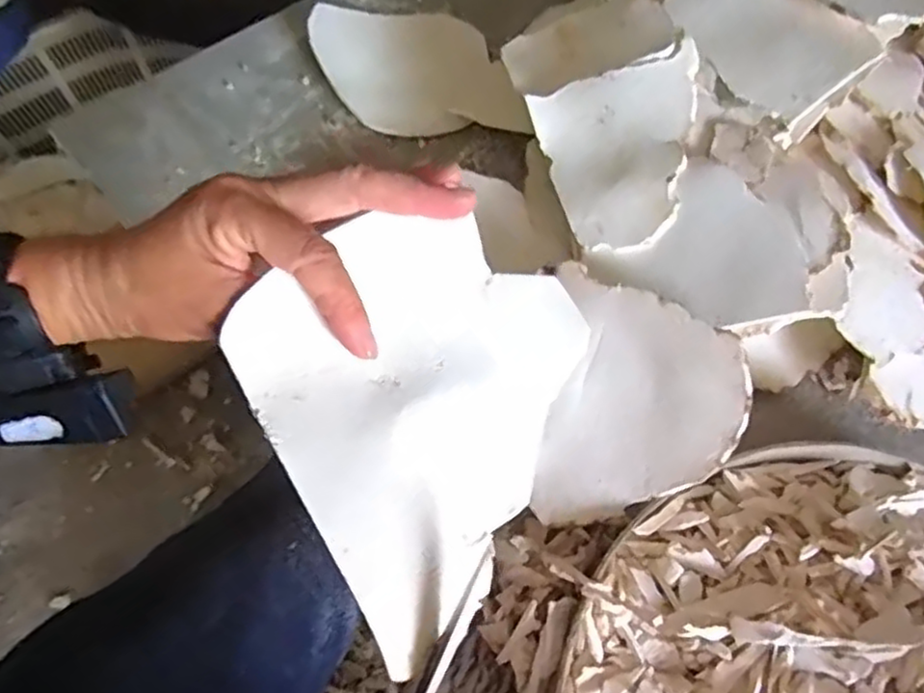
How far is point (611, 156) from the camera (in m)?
0.424
